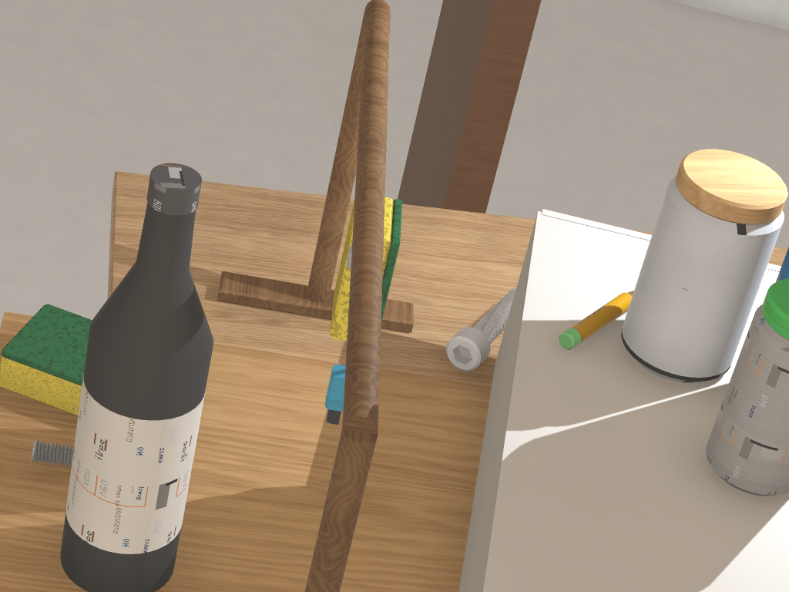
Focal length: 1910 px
(1) Is the spot at pixel (589, 227) less than 80 centimetres from the camera? Return a boolean.
Solution: False
(2) Is the bottle at (140, 405) less than 60 centimetres from the camera? Return a boolean.
Solution: False
(3) Is the jar at (704, 265) less than 170 centimetres from the camera? Return a boolean.
Solution: True
(4) Is the spot at pixel (593, 354) less than 90 centimetres from the camera? Return a boolean.
Solution: False
(5) Is the spot at pixel (337, 250) less than 400 centimetres from the camera? Return a boolean.
Solution: True
(6) Is the marker at (595, 321) less than 200 centimetres from the camera? Return a boolean.
Solution: True
(7) Distance from camera: which is greater, the plug at (335, 394) or the spot at pixel (569, 62)?
Solution: The spot at pixel (569, 62)
